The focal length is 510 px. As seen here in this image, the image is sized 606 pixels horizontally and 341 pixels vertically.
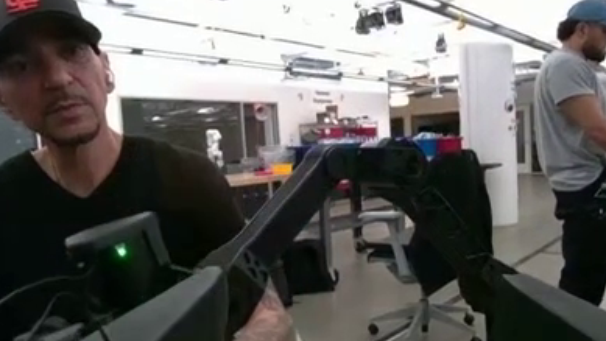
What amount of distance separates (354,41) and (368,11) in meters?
0.340

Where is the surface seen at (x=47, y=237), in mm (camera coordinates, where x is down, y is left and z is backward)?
(96, 363, -722)

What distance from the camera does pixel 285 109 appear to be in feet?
18.123

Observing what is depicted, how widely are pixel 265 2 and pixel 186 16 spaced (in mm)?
832

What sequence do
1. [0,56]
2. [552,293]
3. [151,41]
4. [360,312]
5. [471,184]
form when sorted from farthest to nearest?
1. [151,41]
2. [360,312]
3. [471,184]
4. [0,56]
5. [552,293]

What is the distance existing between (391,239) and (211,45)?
3.265 meters

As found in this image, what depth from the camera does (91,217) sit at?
74.4cm

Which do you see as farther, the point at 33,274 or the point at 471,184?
the point at 471,184

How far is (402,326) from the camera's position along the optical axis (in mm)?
3073

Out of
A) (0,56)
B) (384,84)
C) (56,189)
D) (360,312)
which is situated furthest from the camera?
(384,84)

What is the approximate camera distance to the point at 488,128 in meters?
5.266

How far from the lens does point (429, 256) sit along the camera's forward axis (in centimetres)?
255.5

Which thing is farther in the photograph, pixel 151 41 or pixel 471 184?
pixel 151 41

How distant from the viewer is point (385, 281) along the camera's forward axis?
13.635 ft

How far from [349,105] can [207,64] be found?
1.607m

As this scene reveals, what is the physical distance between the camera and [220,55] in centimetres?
522.3

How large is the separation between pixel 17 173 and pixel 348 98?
514.5 centimetres

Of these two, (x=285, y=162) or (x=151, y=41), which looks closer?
(x=285, y=162)

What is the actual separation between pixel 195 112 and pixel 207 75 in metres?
0.399

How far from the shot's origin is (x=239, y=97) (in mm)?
5352

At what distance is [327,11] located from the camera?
5.564 meters

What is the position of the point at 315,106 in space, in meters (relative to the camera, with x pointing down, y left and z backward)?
(-0.696, -0.144, -5.633)

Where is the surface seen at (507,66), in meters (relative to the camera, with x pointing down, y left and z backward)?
(-1.063, -2.094, -5.187)
